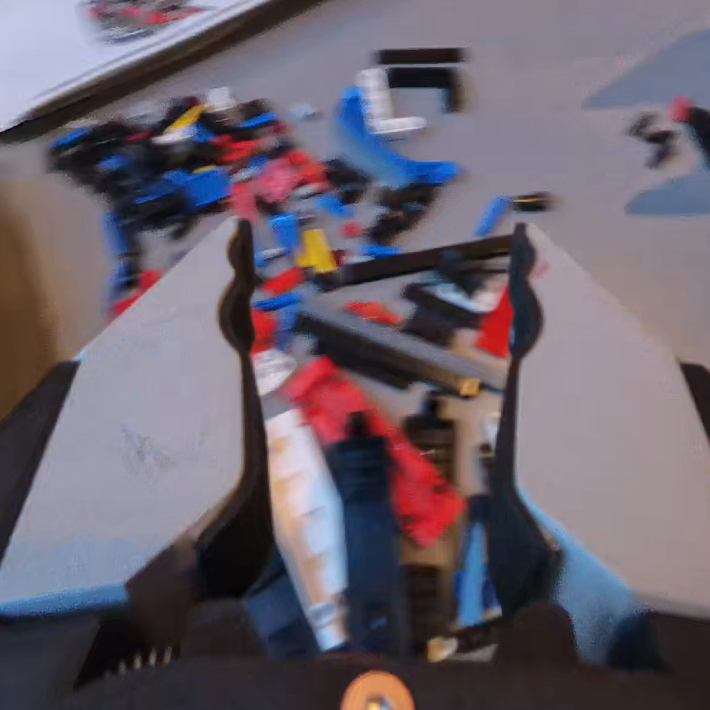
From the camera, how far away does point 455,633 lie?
251 mm

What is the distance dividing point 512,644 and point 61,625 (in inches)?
1.71

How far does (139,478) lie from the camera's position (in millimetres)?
77

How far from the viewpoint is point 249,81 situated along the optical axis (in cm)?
31.8

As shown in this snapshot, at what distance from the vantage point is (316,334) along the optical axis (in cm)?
27.9

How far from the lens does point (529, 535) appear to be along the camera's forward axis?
0.072 m

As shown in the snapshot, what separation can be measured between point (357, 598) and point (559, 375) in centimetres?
18.7

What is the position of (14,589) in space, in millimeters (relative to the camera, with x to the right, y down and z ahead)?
(-34, 23, 67)

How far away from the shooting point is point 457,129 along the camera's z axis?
0.309 m

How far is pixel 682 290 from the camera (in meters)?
0.287

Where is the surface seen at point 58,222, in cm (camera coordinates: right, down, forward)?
(-14.3, -6.6, 30.3)

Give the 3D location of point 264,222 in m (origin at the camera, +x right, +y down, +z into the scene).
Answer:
(-0.044, -0.066, 0.299)

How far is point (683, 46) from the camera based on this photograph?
1.038 ft

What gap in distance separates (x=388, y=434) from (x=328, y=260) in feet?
0.283

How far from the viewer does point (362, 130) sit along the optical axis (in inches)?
11.58
